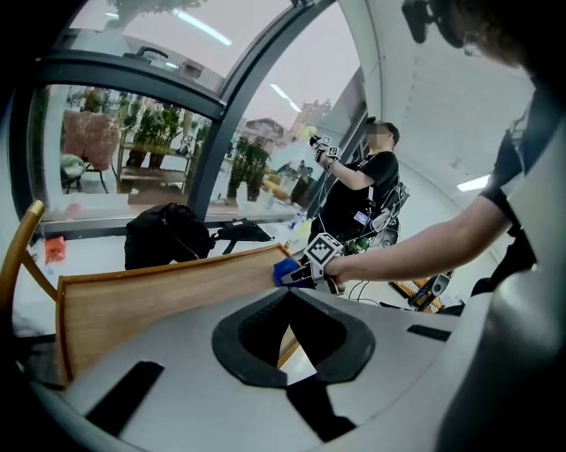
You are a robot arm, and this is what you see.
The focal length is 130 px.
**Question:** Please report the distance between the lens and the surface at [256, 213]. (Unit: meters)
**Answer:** Estimated at 1.272 m.

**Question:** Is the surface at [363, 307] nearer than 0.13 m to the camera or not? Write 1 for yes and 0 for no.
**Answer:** 1

